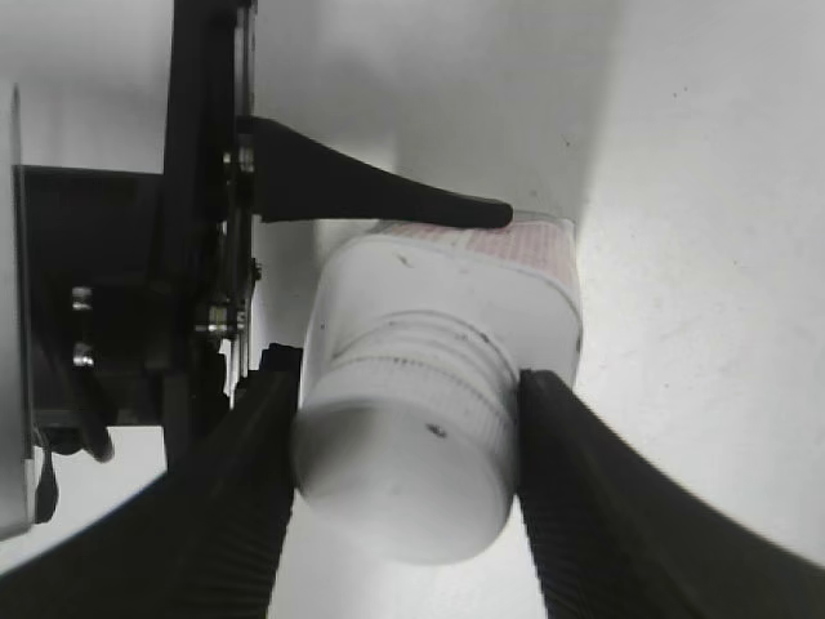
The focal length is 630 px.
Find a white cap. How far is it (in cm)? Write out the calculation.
Pixel: (405, 435)
Opposite edges: (404, 317), (404, 560)
Span in the image = 560 - 317 = 243 px
True span: about 4.1 cm
Depth = focal length * true span / span in the image = 630 * 4.1 / 243 = 10.6 cm
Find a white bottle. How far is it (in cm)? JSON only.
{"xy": [431, 315], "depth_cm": 11.4}
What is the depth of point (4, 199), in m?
0.078
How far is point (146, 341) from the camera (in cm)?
13.3
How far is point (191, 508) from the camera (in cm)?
7.6
